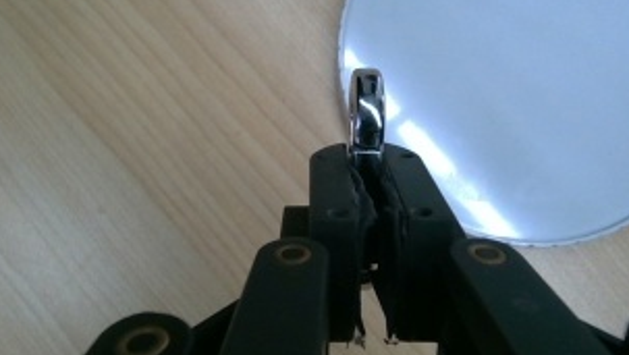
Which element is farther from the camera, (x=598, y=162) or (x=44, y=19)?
(x=44, y=19)

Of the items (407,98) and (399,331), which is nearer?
(399,331)

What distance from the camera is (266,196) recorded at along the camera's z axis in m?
0.207

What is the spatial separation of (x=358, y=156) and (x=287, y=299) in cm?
4.4

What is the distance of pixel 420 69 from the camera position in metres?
0.198

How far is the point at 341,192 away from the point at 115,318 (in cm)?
16.1

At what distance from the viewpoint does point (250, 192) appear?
0.207 meters

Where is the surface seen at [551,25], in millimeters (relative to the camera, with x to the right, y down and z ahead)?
(108, -69, 200)

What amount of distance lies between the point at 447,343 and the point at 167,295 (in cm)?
15.7

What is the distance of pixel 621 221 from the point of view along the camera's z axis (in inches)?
7.47

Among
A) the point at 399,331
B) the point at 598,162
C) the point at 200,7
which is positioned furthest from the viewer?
the point at 200,7

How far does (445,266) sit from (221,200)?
14.7 centimetres

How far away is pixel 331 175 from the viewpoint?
9.4 cm

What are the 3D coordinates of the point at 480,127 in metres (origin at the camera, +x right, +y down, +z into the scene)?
(0.073, -0.022, 0.195)

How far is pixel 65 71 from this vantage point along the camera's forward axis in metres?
0.213

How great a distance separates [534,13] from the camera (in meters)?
0.201

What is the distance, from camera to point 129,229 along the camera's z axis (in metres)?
0.207

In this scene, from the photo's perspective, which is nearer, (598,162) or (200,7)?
(598,162)

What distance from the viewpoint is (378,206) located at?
93 mm

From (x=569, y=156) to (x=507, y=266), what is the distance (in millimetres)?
150

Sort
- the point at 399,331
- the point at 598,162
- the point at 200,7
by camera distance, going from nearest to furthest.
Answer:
1. the point at 399,331
2. the point at 598,162
3. the point at 200,7

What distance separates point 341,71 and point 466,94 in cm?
5.6

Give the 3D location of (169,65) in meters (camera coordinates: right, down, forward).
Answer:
(-0.069, -0.053, 0.212)
